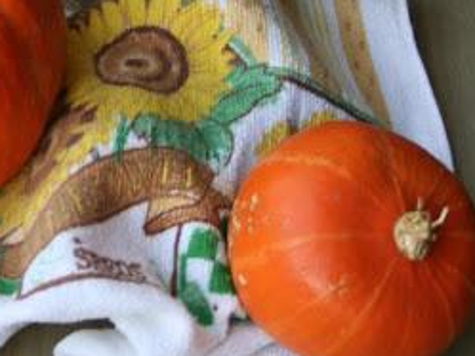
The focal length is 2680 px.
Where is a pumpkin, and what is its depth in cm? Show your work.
Location: (357, 250)
Endpoints: (260, 162), (454, 337)
Size in the image = √((454 - 260)² + (337 - 162)²) = 261 px
Real size ≈ 11.8 cm
Distance = focal length × real size / size in the image = 2680 × 11.8 / 261 = 121.2 cm
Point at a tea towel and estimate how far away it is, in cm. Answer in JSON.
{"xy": [147, 198], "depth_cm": 127.9}
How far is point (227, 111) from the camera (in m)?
1.325
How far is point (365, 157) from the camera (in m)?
1.213
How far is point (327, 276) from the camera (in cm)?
118.9
